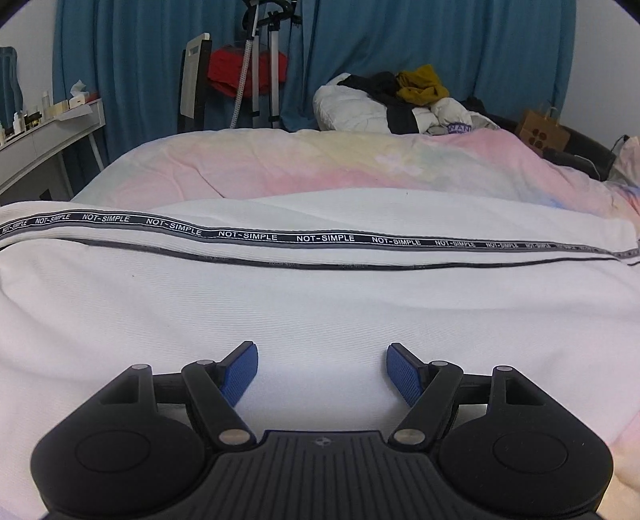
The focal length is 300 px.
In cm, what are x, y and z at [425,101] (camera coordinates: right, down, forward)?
(40.2, -71.8, 100.9)

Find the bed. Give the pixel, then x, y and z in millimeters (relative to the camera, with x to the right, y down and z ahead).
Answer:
(280, 164), at (-62, -156, 386)

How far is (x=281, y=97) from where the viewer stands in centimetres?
129.0

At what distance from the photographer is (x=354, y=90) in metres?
1.137

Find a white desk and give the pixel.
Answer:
(48,136)

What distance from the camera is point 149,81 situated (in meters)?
1.096

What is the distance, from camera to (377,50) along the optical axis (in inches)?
46.24

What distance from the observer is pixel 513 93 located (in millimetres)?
1319

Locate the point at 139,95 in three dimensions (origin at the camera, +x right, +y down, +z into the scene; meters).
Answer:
(-0.991, -0.975, 1.130)

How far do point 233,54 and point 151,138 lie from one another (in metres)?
0.660

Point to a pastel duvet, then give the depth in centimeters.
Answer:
[340, 160], 43.8 centimeters

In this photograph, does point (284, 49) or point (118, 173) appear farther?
point (284, 49)

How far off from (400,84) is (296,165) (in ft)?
3.443

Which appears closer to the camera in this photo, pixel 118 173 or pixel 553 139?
pixel 118 173

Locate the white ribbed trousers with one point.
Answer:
(312, 304)

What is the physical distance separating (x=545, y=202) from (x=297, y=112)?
130.3 centimetres

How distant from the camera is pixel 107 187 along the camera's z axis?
0.330m

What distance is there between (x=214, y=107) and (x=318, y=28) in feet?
2.138

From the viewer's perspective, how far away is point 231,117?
50.29 inches

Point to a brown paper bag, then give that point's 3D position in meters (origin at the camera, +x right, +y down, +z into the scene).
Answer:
(542, 130), at (1.237, -0.848, 1.220)

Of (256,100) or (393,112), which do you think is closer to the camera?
(393,112)

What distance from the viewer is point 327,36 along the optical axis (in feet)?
3.605
